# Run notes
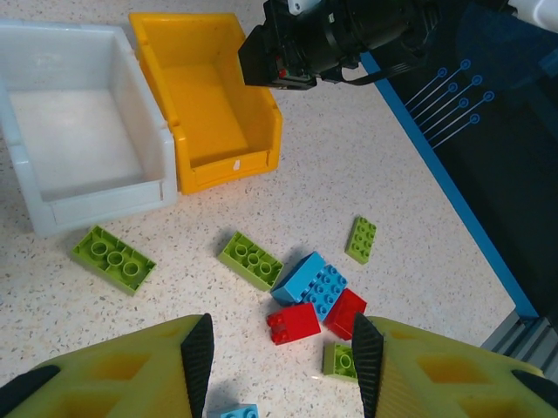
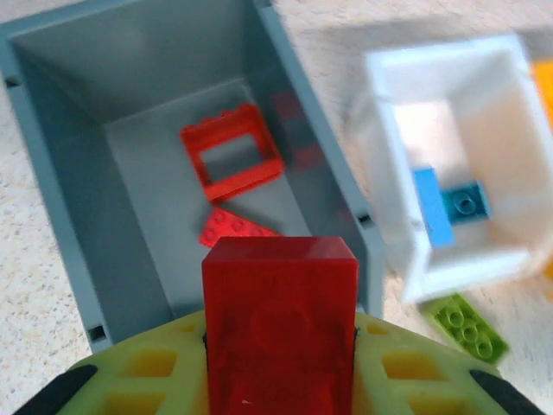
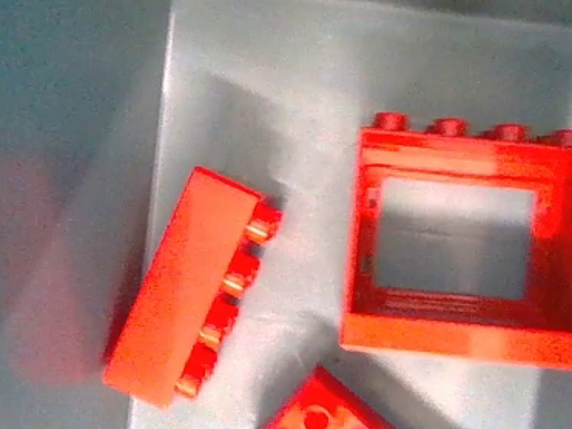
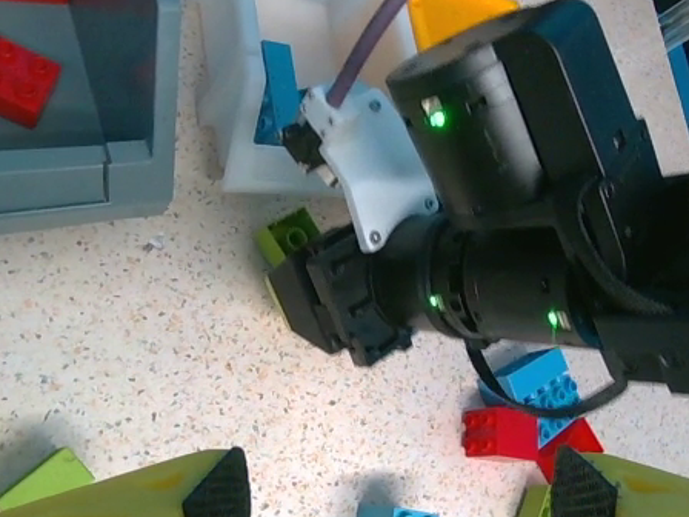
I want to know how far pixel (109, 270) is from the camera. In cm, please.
32.4
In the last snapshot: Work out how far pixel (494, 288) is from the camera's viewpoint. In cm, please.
22.8
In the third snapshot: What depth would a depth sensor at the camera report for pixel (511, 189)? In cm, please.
18.1
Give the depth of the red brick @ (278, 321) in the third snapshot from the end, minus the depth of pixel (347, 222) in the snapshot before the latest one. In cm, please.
-12.4
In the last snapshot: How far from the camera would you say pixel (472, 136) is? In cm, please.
18.8
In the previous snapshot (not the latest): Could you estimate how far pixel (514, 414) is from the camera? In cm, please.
18.2
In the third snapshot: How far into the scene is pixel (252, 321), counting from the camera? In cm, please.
19.0
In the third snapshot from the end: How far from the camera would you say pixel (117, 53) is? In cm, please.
21.5
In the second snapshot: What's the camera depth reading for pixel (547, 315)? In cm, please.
29.2
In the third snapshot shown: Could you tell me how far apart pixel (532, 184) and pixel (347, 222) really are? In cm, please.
5.7
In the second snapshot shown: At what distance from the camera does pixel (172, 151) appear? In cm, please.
28.7
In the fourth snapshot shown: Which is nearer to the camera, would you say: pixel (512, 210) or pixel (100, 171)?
pixel (512, 210)
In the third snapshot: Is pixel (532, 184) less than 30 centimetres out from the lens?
Yep.
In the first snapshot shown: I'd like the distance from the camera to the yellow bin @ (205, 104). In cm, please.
43.3
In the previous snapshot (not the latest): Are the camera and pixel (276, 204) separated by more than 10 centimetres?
Yep.
